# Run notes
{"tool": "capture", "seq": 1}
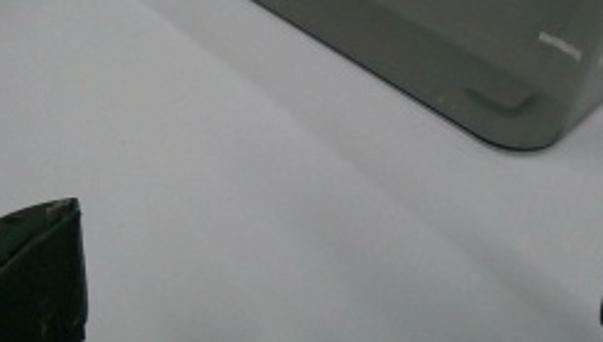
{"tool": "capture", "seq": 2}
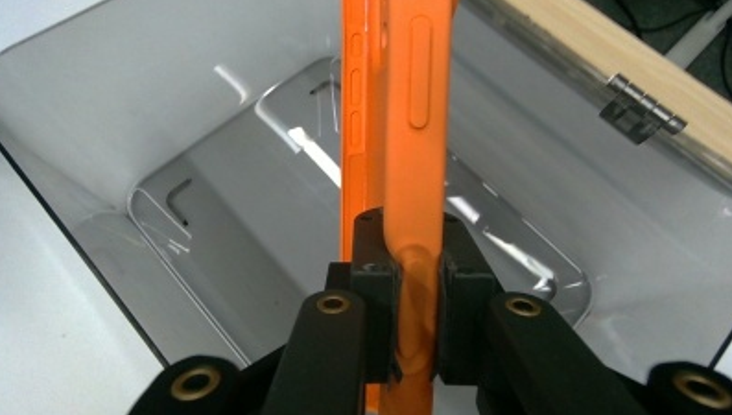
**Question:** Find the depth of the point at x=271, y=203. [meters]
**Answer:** 0.228m

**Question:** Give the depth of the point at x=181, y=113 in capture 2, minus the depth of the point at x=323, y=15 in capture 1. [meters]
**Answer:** -0.037m

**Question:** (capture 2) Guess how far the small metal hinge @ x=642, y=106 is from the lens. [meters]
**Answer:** 0.146m

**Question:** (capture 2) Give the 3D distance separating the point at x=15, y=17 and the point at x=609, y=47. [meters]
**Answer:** 0.432m

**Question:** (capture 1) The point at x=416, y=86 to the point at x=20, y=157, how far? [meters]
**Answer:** 0.162m

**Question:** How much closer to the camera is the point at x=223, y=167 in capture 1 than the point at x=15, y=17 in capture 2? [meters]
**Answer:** 0.073m

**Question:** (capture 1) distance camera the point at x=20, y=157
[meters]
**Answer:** 0.207m

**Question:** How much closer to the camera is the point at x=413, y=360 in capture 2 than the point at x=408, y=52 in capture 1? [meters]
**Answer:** 0.161m

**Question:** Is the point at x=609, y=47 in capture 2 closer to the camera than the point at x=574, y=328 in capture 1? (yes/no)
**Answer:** no

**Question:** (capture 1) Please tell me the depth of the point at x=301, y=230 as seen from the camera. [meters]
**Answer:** 0.177m

